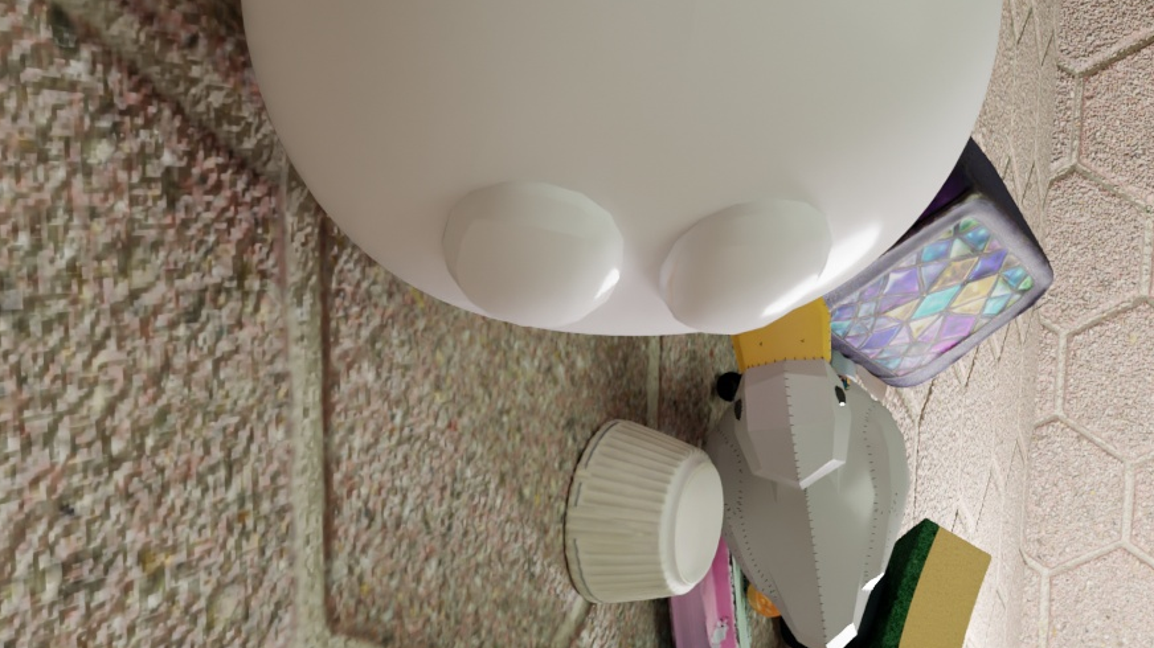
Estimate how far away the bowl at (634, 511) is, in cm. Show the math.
Opposite edges: (629, 421), (629, 602)
Actual span: about 11.2 cm
Span in pixels = 602 - 421 = 181 px
Focal length: about 1210 px
Distance from the camera = focal length * actual span / span in pixels = 1210 * 11.2 / 181 = 74.9 cm
